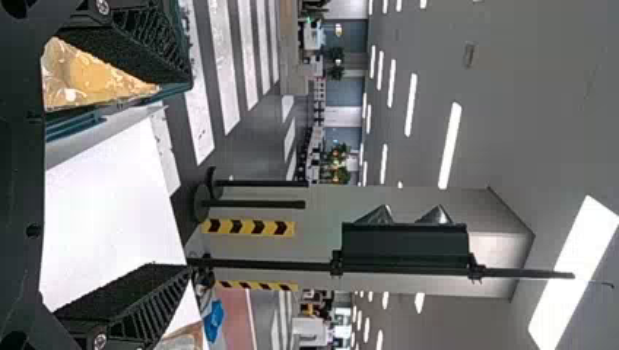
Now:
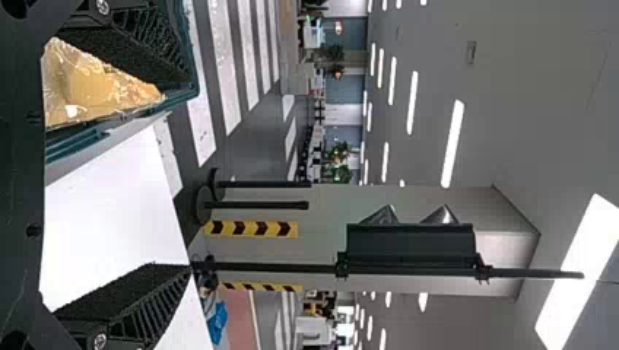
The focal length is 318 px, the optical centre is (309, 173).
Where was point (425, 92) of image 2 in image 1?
[424, 94]
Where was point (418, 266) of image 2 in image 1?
[412, 264]
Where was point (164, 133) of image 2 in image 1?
[163, 131]
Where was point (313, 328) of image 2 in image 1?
[309, 329]
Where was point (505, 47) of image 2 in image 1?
[502, 50]
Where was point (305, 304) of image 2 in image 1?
[303, 304]
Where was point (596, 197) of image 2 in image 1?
[588, 198]
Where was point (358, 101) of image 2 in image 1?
[357, 103]
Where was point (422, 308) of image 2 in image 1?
[419, 309]
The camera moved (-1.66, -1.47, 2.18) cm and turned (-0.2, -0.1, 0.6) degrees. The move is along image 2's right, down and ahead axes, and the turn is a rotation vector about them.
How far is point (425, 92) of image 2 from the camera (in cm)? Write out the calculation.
Match in image 1: (424, 94)
Lens distortion: small
Without the rotation = (424, 94) rotated by (0.2, 0.1, -0.6) degrees = (424, 92)
Shift in x = 424 - 425 = -1 px, too small to triangulate
Depth by eye ≈ 553.7 cm
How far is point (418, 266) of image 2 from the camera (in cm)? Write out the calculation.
Match in image 1: (412, 264)
Lens distortion: small
Without the rotation = (412, 264) rotated by (0.2, 0.1, -0.6) degrees = (413, 262)
Shift in x = 413 - 418 = -5 px, too small to triangulate
Depth by eye ≈ 177.8 cm
